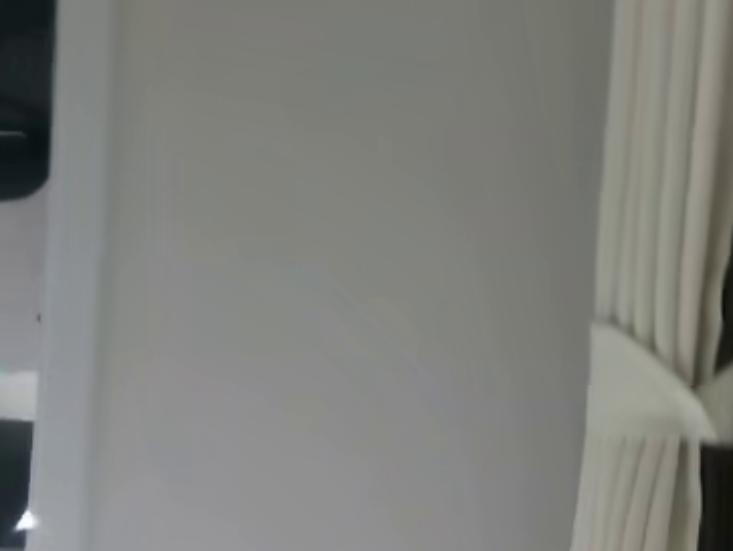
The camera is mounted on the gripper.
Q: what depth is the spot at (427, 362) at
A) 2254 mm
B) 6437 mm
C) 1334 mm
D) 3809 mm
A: C) 1334 mm
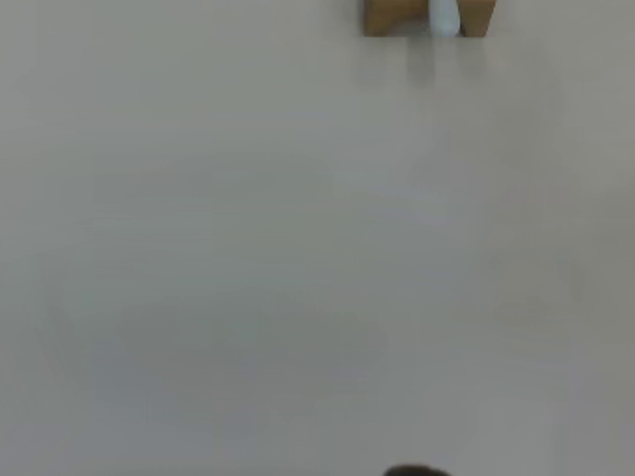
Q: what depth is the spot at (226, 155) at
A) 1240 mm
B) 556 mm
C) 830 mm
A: B) 556 mm
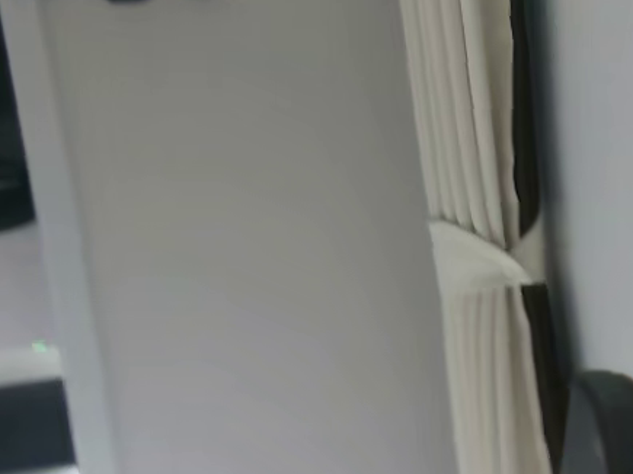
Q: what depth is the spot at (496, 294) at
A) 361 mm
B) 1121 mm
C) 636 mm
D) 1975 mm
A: B) 1121 mm
